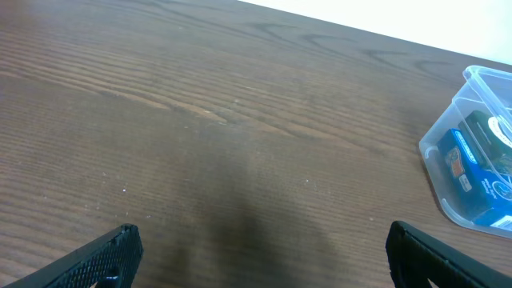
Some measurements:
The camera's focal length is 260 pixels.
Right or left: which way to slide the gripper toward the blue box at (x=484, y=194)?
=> Right, as far as I can tell.
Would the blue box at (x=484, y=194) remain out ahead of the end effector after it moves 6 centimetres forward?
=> yes
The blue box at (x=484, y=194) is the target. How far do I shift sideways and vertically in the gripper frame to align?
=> Move the gripper 18.8 centimetres to the right and 5.9 centimetres down.
